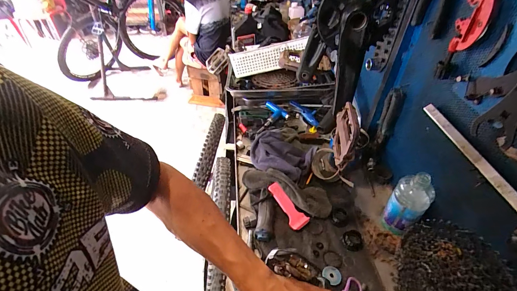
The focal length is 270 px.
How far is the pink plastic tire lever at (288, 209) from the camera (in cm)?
63.3
